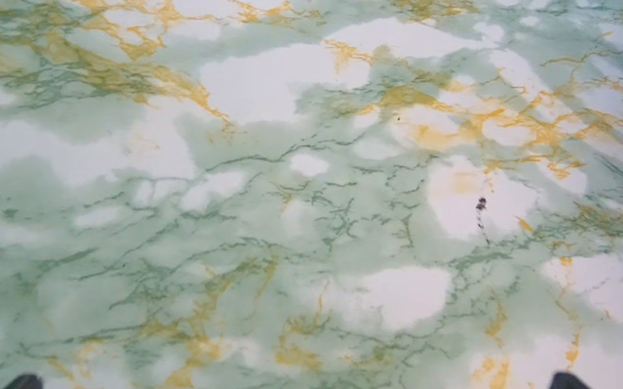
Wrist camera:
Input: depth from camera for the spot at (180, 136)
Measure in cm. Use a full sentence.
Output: In this image, the depth of the spot at (180, 136) is roughly 22.6 centimeters.
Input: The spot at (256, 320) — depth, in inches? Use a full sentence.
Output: The z-distance from the camera to the spot at (256, 320) is 7.9 inches.
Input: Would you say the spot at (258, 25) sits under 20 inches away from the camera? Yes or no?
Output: yes
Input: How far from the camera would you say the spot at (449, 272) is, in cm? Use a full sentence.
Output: In camera coordinates, the spot at (449, 272) has a depth of 23.4 centimeters.
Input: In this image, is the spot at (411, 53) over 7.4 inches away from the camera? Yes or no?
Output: yes
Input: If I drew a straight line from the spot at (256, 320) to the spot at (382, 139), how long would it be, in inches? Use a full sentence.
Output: The direct distance between the spot at (256, 320) and the spot at (382, 139) works out to 4.2 inches.
